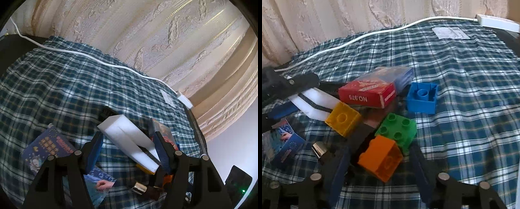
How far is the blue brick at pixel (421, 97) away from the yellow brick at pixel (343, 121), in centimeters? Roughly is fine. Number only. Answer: 9
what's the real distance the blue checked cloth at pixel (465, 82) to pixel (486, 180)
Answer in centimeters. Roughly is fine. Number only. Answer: 13
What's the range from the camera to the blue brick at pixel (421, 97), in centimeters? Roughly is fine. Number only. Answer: 16
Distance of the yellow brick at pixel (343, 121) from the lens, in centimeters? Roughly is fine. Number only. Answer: 15
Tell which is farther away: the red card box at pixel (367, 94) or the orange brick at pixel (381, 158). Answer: red card box
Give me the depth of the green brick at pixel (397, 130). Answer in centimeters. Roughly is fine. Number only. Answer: 14
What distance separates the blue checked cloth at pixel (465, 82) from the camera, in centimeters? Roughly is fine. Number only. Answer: 19
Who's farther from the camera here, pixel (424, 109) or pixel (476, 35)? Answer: pixel (476, 35)
